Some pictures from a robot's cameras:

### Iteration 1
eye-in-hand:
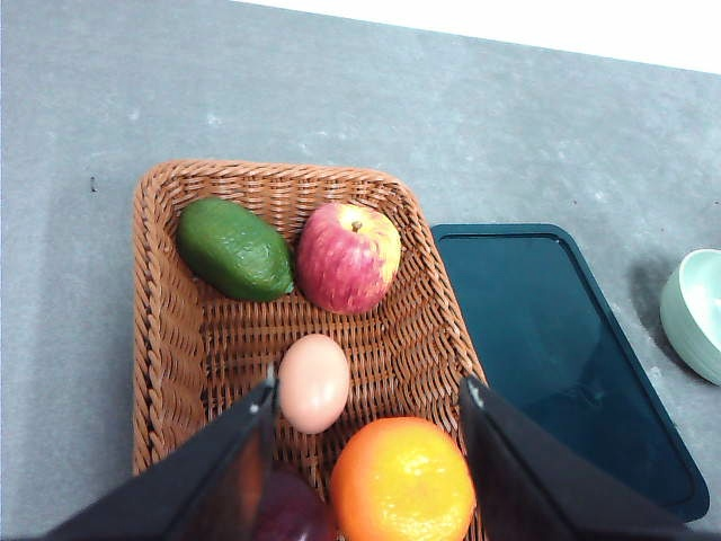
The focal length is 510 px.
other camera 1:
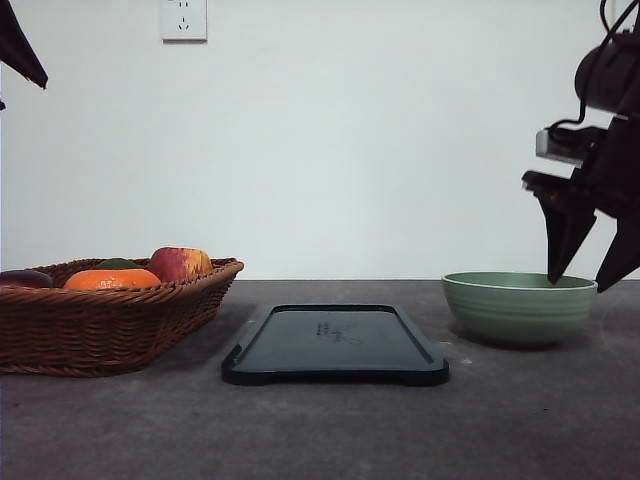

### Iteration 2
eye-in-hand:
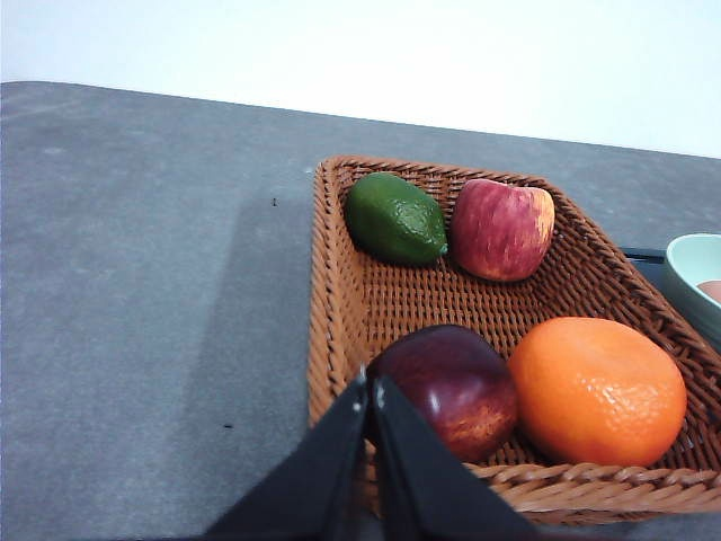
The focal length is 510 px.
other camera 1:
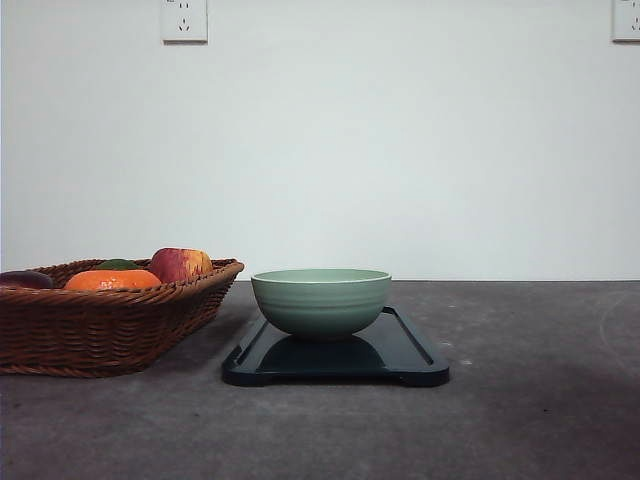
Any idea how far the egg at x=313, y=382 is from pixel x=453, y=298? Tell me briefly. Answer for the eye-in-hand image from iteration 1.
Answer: Estimated: 11 cm.
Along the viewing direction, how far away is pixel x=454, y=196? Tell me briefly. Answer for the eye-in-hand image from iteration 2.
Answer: Depth: 42 cm.
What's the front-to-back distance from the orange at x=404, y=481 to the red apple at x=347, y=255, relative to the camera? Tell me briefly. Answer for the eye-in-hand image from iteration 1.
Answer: Just about 6 cm.
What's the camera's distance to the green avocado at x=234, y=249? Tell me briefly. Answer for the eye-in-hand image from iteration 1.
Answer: Roughly 32 cm.
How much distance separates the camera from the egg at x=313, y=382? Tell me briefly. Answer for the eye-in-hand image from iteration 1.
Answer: The camera is 30 cm from the egg at x=313, y=382.
